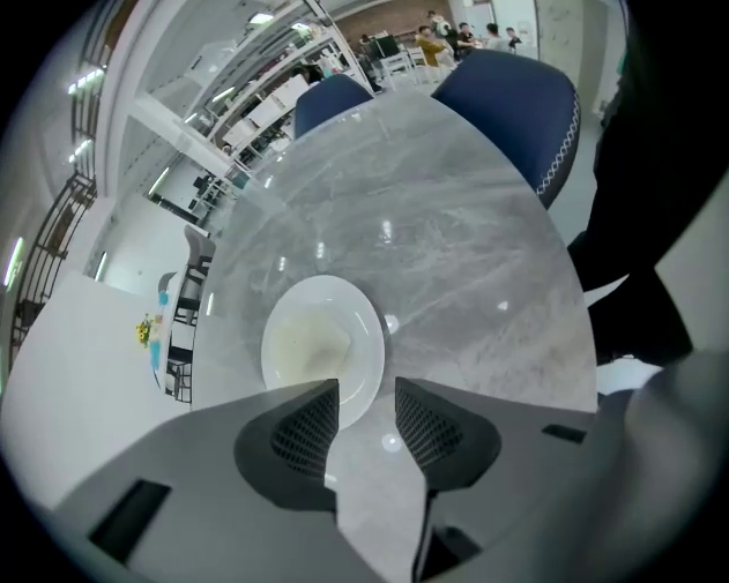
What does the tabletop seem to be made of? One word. Marble
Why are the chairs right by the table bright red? They aren't red; they're dark blue.
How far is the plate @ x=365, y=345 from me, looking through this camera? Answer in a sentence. From the viewpoint of this photo, the plate @ x=365, y=345 is 14.4 cm away.
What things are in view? Table, plate, chairs, shelves, people, flowers, gripper
